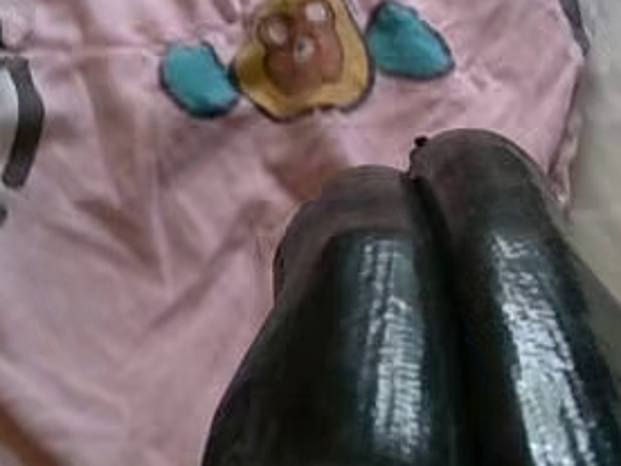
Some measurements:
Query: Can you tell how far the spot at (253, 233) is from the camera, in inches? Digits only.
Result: 14.3
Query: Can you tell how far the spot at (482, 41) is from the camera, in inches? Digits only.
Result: 15.5
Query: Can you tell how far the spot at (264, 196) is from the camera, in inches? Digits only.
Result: 14.6
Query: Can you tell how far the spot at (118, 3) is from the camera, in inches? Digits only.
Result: 16.5
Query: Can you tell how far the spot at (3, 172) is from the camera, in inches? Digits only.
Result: 14.3
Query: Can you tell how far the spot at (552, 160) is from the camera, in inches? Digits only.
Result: 14.0
